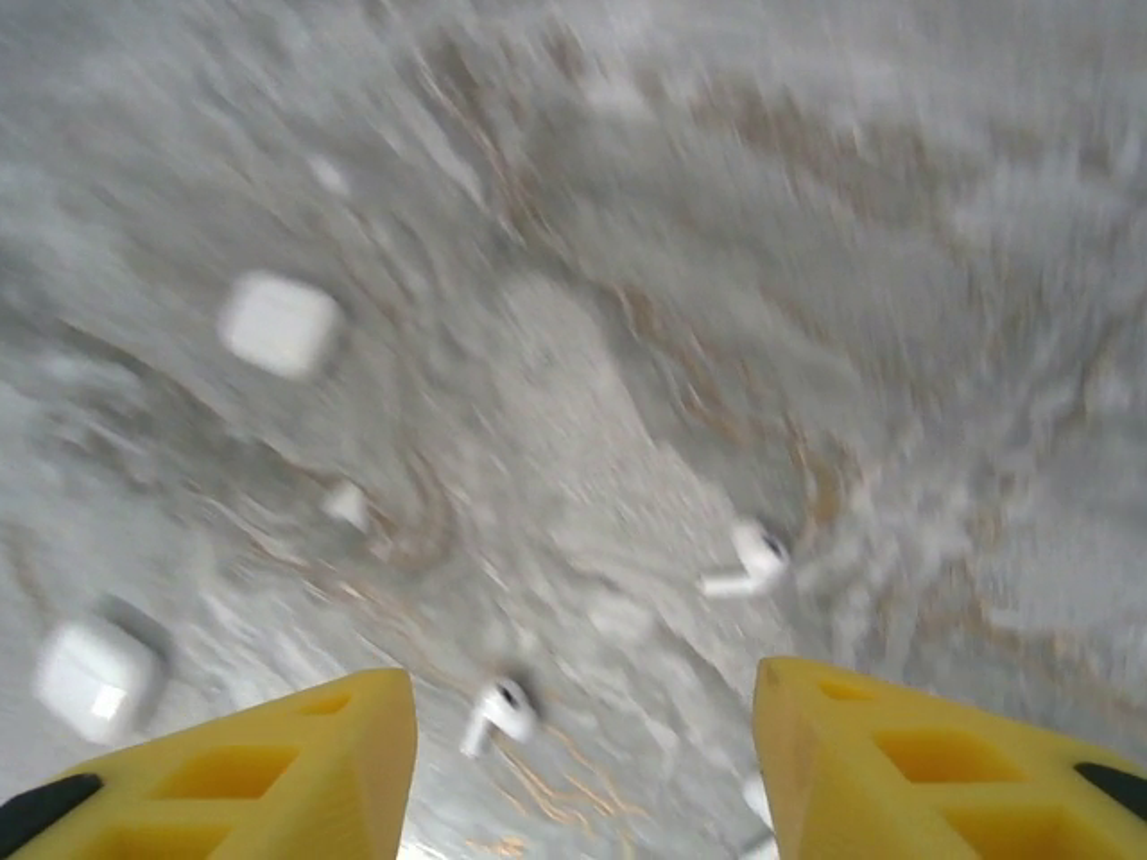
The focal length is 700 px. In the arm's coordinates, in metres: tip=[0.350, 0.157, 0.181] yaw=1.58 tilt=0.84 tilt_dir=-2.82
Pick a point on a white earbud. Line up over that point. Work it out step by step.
White earbud: pixel (504, 708)
Where the gripper would land: (741, 682)
Error right in the image ≈ -0.083 m
Error up in the image ≈ -0.007 m
Image right, in the arm's axes = (cos(yaw), sin(yaw)) = (cos(1.58), sin(1.58)) = (-0.009, 1.000)
Image up, in the arm's axes = (-sin(yaw), cos(yaw)) = (-1.000, -0.009)
Move = error right · image right + error up · image up = -0.083 · (-0.009, 1.000) + (-0.007) · (-1.000, -0.009) = (0.008, -0.083) m
Target = tip + move = (0.350, 0.157) + (0.008, -0.083) = (0.358, 0.074) m
Distance to move = √(0.008² + (-0.083)²) = 0.083 m
Lined up before moving (within 0.02 m)? 0.083 ≥ 0.02, so no
